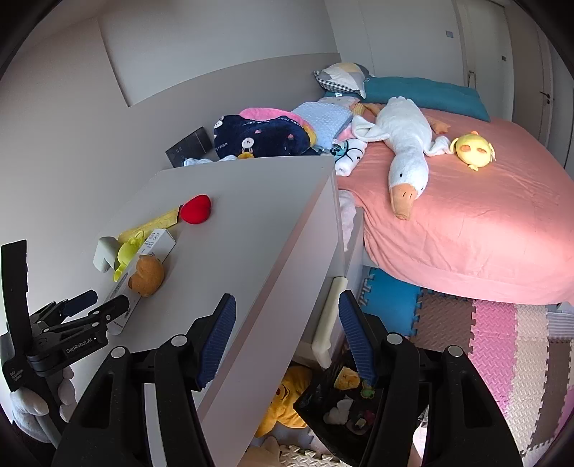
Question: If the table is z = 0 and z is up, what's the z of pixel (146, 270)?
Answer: Its height is 30 mm.

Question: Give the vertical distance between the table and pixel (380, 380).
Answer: Its height is 73 mm.

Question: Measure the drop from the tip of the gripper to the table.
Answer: The tips are 39 mm up.

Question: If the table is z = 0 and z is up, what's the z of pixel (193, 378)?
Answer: Its height is 89 mm.

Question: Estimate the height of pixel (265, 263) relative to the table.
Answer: It's 0 mm up.

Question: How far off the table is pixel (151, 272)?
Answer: It's 25 mm up.

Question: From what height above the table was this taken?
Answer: It's 155 mm up.

